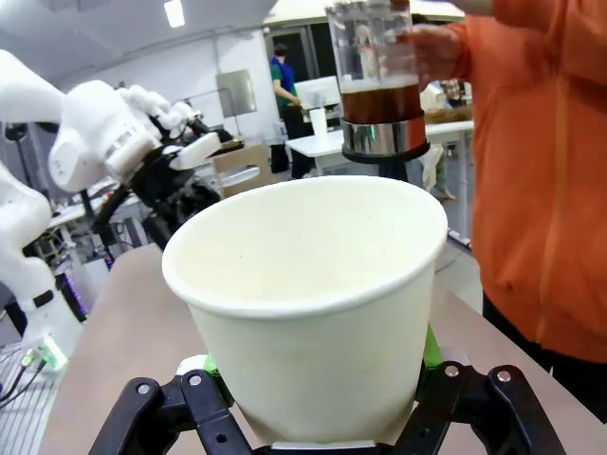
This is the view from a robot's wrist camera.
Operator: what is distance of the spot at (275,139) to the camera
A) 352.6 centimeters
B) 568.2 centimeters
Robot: B
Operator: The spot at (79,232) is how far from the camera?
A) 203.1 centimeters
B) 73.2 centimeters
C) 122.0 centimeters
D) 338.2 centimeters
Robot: A
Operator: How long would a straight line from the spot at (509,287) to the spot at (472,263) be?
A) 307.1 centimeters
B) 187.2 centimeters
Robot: B
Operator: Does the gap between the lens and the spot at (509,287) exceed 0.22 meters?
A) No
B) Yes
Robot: B
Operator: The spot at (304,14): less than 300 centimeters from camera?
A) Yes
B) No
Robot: B
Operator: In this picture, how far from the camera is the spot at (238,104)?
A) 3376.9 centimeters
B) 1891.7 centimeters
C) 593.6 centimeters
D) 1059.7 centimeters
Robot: C
